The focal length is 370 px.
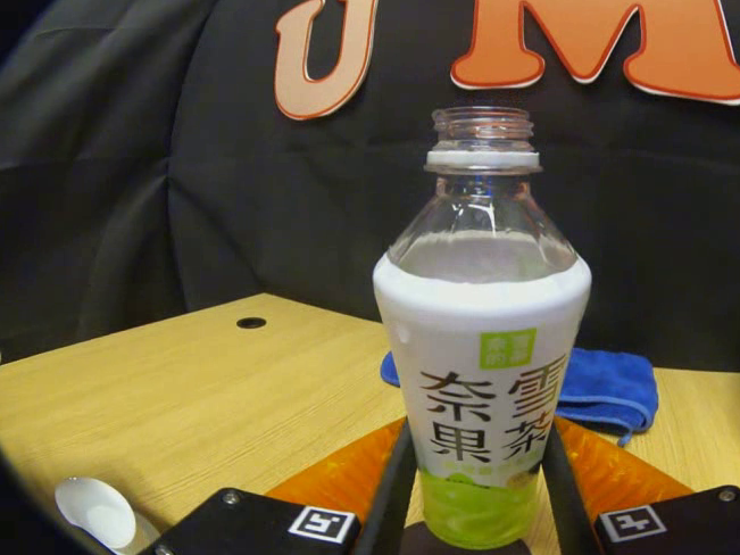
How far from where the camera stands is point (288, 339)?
56.7cm

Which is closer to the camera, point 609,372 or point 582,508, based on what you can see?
point 582,508

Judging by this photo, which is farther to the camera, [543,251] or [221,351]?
[221,351]

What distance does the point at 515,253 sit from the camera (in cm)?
7.5

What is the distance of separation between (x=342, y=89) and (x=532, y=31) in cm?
29.2

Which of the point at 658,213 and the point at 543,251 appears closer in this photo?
the point at 543,251

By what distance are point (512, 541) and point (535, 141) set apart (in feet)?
1.332

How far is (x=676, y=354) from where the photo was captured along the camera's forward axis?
1.050 ft

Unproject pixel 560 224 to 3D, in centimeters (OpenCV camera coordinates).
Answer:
(20.9, -6.7, 36.1)

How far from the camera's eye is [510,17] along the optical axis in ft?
1.008

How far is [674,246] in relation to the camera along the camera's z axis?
284 mm

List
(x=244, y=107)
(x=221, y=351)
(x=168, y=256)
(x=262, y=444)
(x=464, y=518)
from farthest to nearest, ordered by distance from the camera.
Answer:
(x=168, y=256) > (x=244, y=107) > (x=221, y=351) > (x=262, y=444) > (x=464, y=518)

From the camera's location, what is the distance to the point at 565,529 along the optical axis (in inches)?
2.62

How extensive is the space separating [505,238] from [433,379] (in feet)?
0.138

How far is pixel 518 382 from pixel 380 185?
47.1 cm

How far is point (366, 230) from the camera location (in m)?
0.559

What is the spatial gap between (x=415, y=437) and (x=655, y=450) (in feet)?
0.911

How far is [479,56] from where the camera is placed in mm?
351

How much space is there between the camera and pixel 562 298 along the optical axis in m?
0.071

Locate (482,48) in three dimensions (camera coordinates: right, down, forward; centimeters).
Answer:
(11.2, -31.3, 34.5)

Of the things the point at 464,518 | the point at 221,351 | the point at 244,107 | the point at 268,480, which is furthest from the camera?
the point at 244,107

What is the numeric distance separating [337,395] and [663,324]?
39.3cm

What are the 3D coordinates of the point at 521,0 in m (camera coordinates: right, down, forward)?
(0.145, -0.377, 0.289)
